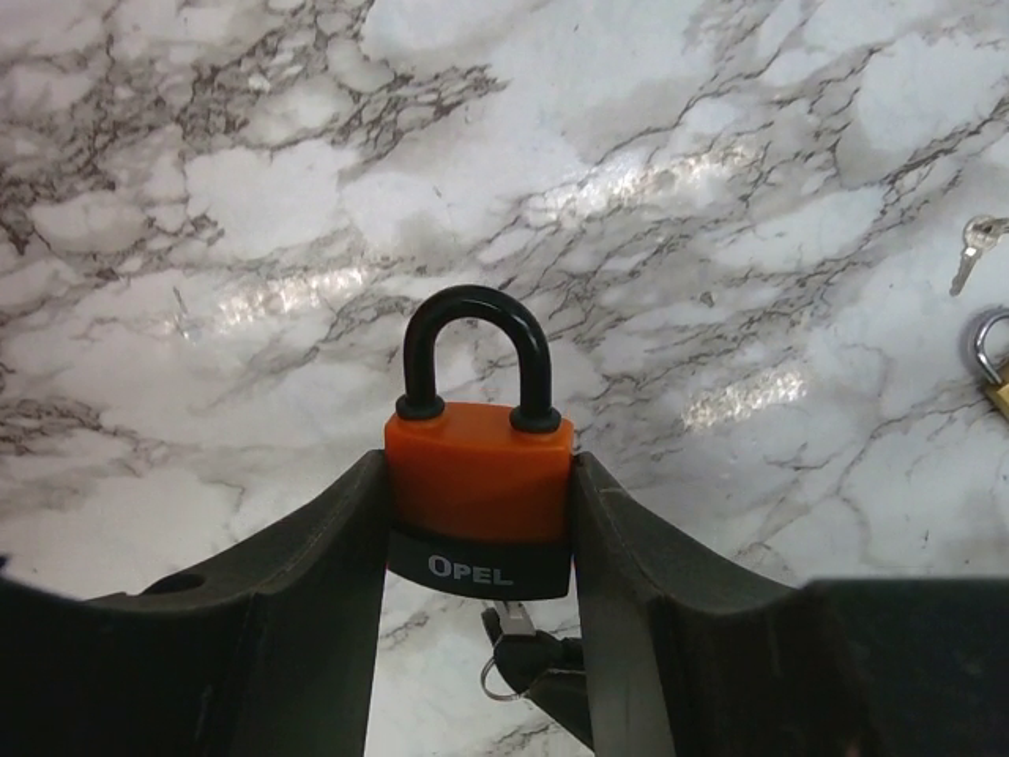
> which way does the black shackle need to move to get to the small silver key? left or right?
right
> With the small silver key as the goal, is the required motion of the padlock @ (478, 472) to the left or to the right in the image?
right
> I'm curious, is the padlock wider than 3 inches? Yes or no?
No
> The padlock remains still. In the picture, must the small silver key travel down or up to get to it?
down
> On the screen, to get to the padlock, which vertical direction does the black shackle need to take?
down
